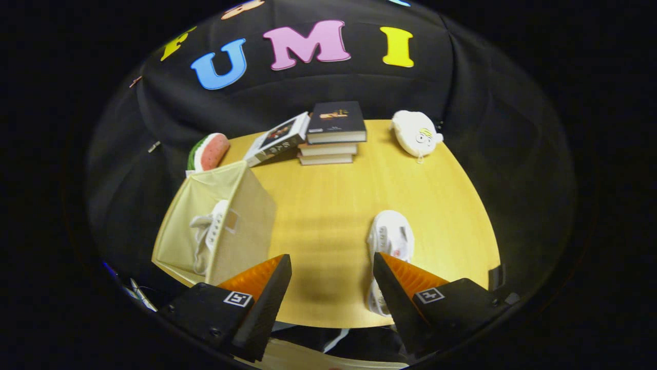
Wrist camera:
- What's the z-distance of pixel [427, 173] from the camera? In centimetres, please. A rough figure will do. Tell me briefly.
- 45 cm.
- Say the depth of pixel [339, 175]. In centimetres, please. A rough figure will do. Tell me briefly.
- The depth is 49 cm.
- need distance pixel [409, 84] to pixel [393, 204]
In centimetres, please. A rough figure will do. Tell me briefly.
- 74 cm or so.
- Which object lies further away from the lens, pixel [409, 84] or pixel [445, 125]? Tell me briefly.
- Probably pixel [445, 125].
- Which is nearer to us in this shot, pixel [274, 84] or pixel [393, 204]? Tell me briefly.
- Pixel [393, 204] sits closer.
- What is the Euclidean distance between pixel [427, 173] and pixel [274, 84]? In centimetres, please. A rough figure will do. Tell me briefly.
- Roughly 77 cm.
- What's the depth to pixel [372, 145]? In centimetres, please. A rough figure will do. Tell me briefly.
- Its depth is about 56 cm.
